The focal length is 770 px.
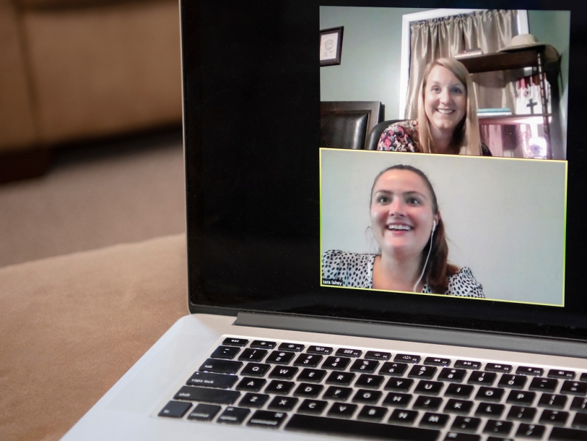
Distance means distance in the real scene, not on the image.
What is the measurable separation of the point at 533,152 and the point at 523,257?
0.21 feet

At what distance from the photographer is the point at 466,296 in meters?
0.47

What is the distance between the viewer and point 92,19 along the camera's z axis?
1654 millimetres

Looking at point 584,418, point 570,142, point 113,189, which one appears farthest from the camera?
point 113,189

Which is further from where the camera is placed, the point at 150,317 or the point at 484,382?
the point at 150,317

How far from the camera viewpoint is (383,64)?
1.53 ft

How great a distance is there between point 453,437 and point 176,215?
124 cm

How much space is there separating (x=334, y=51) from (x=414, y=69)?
0.05m

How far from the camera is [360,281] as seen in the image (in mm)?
492

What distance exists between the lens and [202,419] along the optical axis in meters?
0.41

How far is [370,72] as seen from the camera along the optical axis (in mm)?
469

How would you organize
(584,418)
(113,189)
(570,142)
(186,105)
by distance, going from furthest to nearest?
(113,189)
(186,105)
(570,142)
(584,418)

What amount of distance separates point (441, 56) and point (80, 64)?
1.35m

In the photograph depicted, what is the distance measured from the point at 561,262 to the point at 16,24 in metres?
1.43

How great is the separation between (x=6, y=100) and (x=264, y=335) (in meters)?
1.33

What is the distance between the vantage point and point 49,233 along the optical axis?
60.1 inches

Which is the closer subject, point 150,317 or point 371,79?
point 371,79

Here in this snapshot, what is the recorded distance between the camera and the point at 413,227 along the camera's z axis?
1.57 ft

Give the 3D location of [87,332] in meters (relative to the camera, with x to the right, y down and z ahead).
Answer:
(-0.14, 0.08, 0.54)

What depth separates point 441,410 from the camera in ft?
1.28

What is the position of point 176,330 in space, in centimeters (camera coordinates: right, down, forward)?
(-8, 7, 51)

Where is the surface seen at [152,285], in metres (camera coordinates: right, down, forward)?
(-0.11, 0.05, 0.60)
